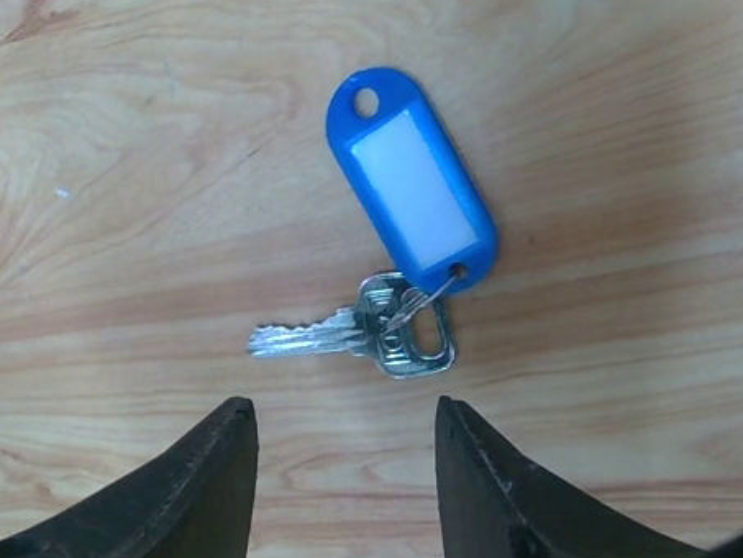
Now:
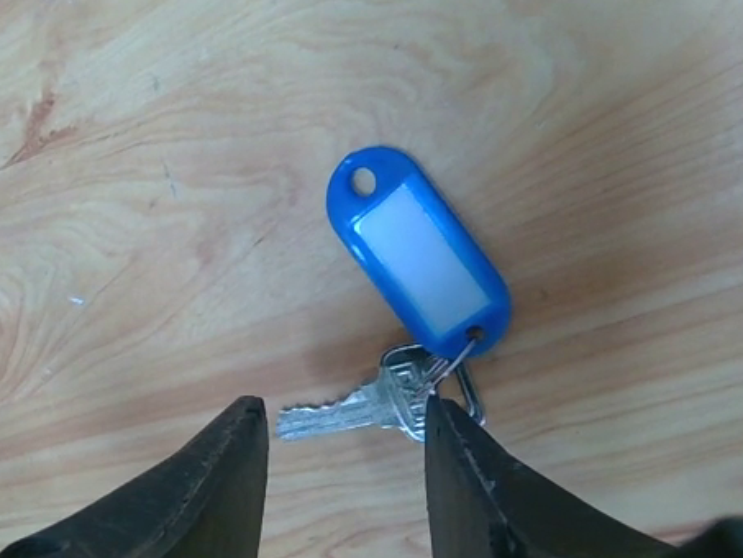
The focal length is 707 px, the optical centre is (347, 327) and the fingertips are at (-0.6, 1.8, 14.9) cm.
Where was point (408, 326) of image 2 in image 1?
[393, 255]
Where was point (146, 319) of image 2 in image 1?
[131, 220]
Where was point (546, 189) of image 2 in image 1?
[549, 132]
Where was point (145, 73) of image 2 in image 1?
out of view
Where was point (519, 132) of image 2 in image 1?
[530, 69]
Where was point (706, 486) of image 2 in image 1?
[660, 448]
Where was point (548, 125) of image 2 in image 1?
[561, 66]
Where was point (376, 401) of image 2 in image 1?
[351, 328]
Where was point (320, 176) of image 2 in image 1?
[323, 92]
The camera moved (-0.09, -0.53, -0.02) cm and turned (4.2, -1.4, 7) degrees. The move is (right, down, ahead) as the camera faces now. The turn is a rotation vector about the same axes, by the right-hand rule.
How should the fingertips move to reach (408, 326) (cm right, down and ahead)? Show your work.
Match in image 1: (393, 255)
Lens distortion: small
Corrected for the turn = (393, 255) rotated by (-4.2, 1.4, -7) degrees = (404, 301)
Shift in y = 301 − 326 = -25 px
Pixels from centre = 301 − 327 = -26 px
Depth = (focal length × move down − pixels from centre × move ahead) / shift = (707 × (-0.53) − (-26) × (-0.02)) / (-25) = (-374.71 − 0.52) / (-25) = -375.23 / (-25) = 15.0 cm
Right of the camera = (x − centre x) × depth / focal length = (408 − 347) × 15.0 / 707 = 1.3 cm
Down from the camera = (y − centre y) × depth / focal length = (326 − 327) × 15.0 / 707 = 0.0 cm
Offset = (right, down, depth) − fingertips = (1.3, 0.0, 15.0) − (-0.6, 1.8, 14.9) = (1.9, -1.8, 0.1) cm
Would the fingertips close on that exact spot? maybe
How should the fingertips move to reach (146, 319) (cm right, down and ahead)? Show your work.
Match in image 1: (131, 220)
Lens distortion: small
Corrected for the turn = (131, 220) rotated by (-4.2, 1.4, -7) degrees = (143, 299)
Shift in y = 299 − 319 = -20 px
Pixels from centre = 299 − 327 = -28 px
Depth = (focal length × move down − pixels from centre × move ahead) / shift = (707 × (-0.53) − (-28) × (-0.02)) / (-20) = (-374.71 − 0.56) / (-20) = -375.27 / (-20) = 18.8 cm
Right of the camera = (x − centre x) × depth / focal length = (146 − 347) × 18.8 / 707 = -5.3 cm
Down from the camera = (y − centre y) × depth / focal length = (319 − 327) × 18.8 / 707 = -0.2 cm
Offset = (right, down, depth) − fingertips = (-5.3, -0.2, 18.8) − (-0.6, 1.8, 14.9) = (-4.7, -2.0, 3.9) cm
Would the fingertips close on that exact spot? no
